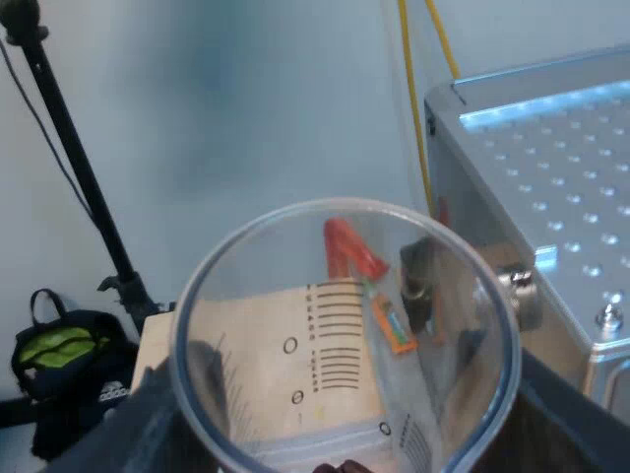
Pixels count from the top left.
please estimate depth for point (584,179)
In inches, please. 13 in
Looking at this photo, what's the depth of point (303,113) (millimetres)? 1187 mm
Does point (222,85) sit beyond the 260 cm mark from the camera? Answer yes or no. no
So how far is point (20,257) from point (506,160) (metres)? 1.26 m
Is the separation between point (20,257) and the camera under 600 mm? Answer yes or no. no
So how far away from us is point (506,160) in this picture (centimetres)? 34 cm
